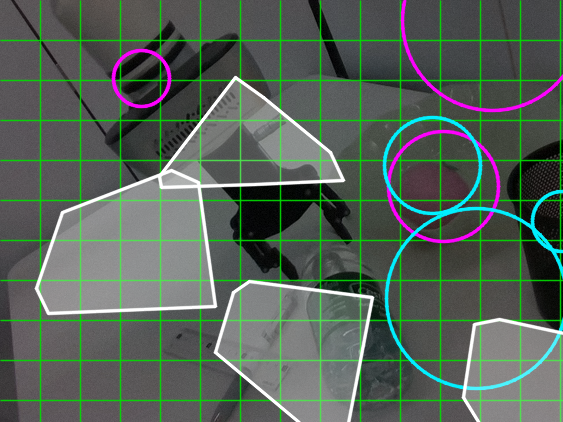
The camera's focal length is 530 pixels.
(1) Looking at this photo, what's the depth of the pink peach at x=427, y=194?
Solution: 43.8 cm
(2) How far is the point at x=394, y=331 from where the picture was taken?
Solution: 35.0 cm
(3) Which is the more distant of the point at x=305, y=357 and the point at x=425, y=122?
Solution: The point at x=425, y=122
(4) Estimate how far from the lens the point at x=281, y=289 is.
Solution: 50.2 cm
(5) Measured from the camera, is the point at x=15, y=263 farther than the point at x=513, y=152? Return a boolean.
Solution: True
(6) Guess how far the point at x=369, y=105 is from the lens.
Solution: 74.0 cm
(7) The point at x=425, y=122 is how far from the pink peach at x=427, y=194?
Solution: 14.4 cm
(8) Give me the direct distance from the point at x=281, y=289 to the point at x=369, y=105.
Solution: 34.5 cm
